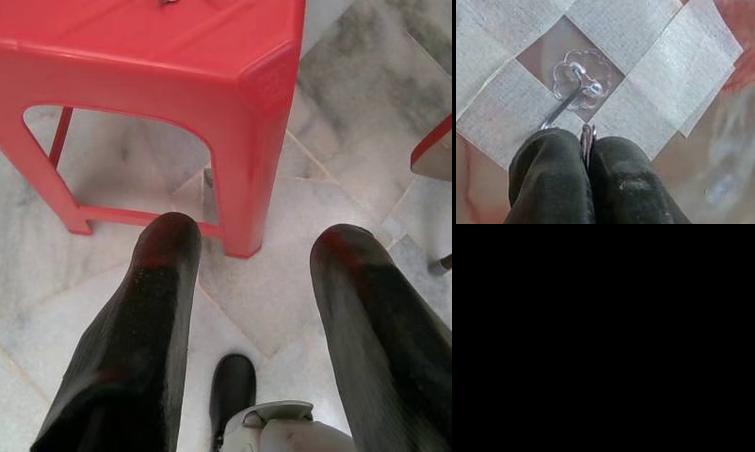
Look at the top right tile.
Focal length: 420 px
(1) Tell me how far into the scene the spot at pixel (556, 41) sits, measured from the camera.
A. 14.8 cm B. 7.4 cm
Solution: A
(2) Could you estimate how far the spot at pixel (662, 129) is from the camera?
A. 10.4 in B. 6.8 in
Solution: B
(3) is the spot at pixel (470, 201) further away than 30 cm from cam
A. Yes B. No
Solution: B
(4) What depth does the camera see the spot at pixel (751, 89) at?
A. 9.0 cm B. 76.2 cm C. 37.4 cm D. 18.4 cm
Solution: D
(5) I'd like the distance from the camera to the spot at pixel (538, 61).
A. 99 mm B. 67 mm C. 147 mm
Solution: C
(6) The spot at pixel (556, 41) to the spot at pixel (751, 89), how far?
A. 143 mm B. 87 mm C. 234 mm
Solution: B
